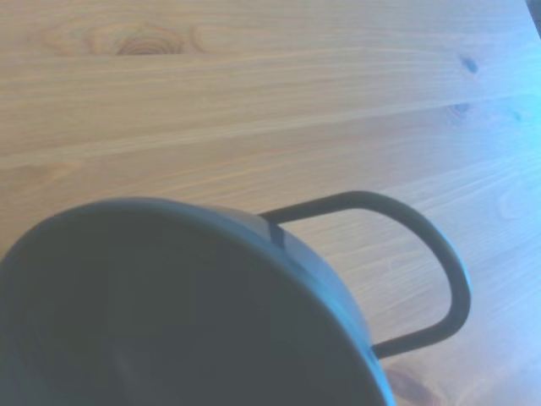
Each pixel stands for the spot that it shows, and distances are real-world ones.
The distance of the spot at pixel <439, 186> from the spot at pixel <34, 201> is about 246 mm.
The distance of the spot at pixel <388, 59> from the spot at pixel <480, 102> is about 94 mm.
The distance of the spot at pixel <499, 13> from the spot at pixel <165, 55> is about 324 mm.
Depth-wise, the spot at pixel <531, 189> exceeds the spot at pixel <165, 55> by 144 mm.
The distance from the camera to the spot at pixel <480, 102> is 394 mm.
The camera sees the spot at pixel <388, 59> at a depth of 349 mm.
